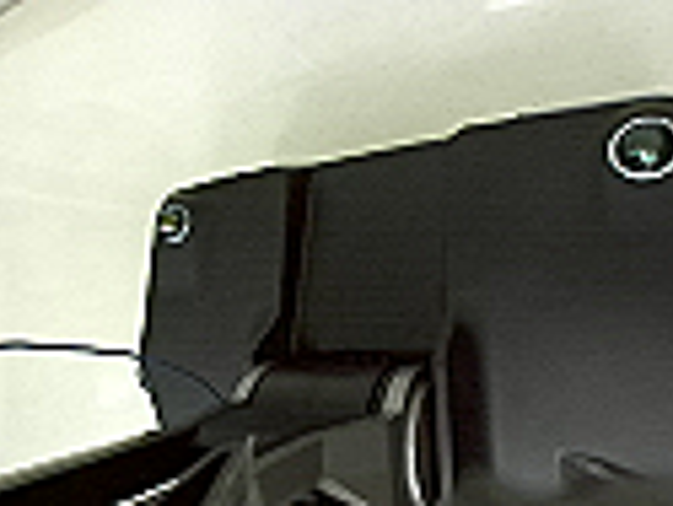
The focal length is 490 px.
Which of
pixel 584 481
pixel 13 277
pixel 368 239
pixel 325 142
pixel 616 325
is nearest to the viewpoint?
pixel 584 481

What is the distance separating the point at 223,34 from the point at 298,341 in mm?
755

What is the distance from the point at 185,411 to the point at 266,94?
2.050 feet

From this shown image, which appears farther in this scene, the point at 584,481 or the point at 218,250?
the point at 218,250

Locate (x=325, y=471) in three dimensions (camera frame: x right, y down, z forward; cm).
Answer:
(-0.7, 14.4, 32.1)

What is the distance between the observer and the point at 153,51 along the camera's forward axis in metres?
1.13

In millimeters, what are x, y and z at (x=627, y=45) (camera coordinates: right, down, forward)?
(407, -291, 673)

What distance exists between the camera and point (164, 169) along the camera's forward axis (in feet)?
3.54

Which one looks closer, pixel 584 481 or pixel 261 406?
pixel 584 481

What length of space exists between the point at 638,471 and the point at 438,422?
15.3cm

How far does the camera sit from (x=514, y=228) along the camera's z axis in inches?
17.23

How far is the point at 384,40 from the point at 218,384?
63.9 cm

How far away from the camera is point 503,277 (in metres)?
0.43

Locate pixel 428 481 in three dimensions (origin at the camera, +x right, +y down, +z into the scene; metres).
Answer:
(0.074, 0.185, 0.389)

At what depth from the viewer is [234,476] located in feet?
0.44

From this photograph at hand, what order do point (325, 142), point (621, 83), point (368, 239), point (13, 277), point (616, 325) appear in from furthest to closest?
point (13, 277) → point (325, 142) → point (621, 83) → point (368, 239) → point (616, 325)

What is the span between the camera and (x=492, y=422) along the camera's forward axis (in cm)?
41.4

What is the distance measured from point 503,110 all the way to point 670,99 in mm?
365

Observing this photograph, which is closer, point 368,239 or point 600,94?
point 368,239

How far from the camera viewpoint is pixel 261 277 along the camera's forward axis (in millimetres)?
578

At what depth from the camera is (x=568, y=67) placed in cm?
71.0

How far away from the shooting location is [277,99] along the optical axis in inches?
37.24

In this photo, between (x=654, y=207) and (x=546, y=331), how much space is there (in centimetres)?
13.3
